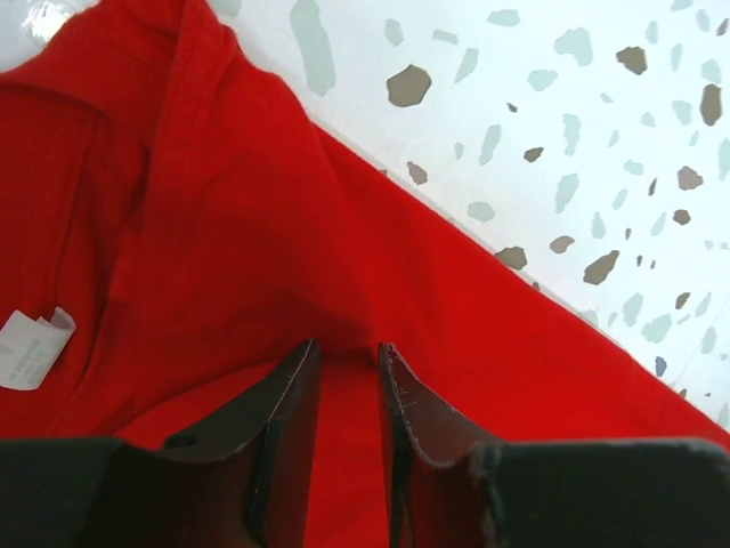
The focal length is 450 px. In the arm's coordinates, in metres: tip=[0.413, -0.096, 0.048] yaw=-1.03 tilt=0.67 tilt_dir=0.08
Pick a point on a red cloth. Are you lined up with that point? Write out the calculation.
Red cloth: pixel (207, 233)
Where the gripper would land if lowered straight down: (340, 342)
Offset right in the picture ≈ -0.040 m
Offset up in the picture ≈ 0.039 m
Picture right, in the arm's axes = (cos(yaw), sin(yaw)) = (cos(-1.03), sin(-1.03)) = (0.515, -0.857)
Picture up, in the arm's axes = (-sin(yaw), cos(yaw)) = (0.857, 0.515)
Move = offset right × picture right + offset up × picture up = -0.040 × (0.515, -0.857) + 0.039 × (0.857, 0.515) = (0.013, 0.054) m
Goal = tip + move = (0.413, -0.096) + (0.013, 0.054) = (0.426, -0.042) m
Distance to move = √(0.013² + 0.054²) = 0.056 m
Lined up (within 0.02 m)? 0.056 ≥ 0.02, so no
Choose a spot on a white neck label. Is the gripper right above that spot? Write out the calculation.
White neck label: pixel (31, 343)
Where the gripper would land if lowered straight down: (340, 342)
Offset right in the picture ≈ -0.093 m
Offset up in the picture ≈ 0.008 m
Picture right, in the arm's axes = (cos(yaw), sin(yaw)) = (cos(-1.03), sin(-1.03)) = (0.515, -0.857)
Picture up, in the arm's axes = (-sin(yaw), cos(yaw)) = (0.857, 0.515)
Move = offset right × picture right + offset up × picture up = -0.093 × (0.515, -0.857) + 0.008 × (0.857, 0.515) = (-0.041, 0.084) m
Goal = tip + move = (0.413, -0.096) + (-0.041, 0.084) = (0.372, -0.012) m
Distance to move = √((-0.041)² + 0.084²) = 0.093 m
Lined up (within 0.02 m)? 0.093 ≥ 0.02, so no
